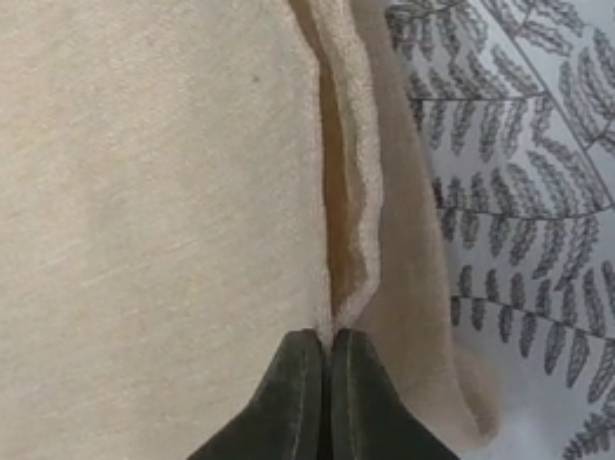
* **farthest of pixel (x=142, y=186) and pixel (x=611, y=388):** pixel (x=142, y=186)
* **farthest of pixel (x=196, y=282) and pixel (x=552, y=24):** pixel (x=196, y=282)
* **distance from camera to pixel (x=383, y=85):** 7 in
